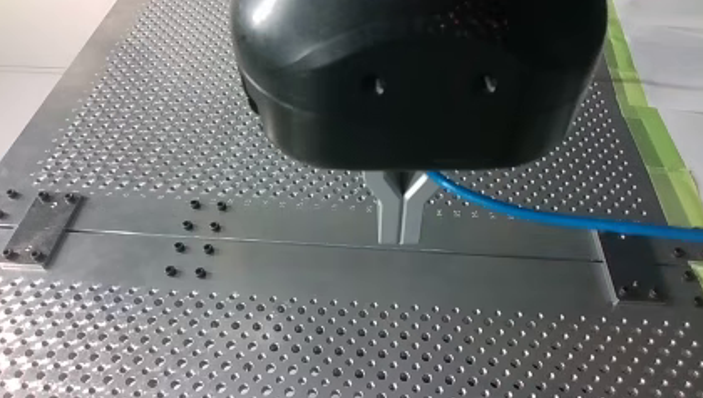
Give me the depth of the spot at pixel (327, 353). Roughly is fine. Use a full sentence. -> Looking through the camera, the spot at pixel (327, 353) is about 46 centimetres away.
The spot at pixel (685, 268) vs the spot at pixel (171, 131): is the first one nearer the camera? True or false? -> true
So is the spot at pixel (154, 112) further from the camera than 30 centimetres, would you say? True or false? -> true
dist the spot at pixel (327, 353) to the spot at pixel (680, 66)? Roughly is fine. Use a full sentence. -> The distance of the spot at pixel (327, 353) from the spot at pixel (680, 66) is about 70 centimetres.
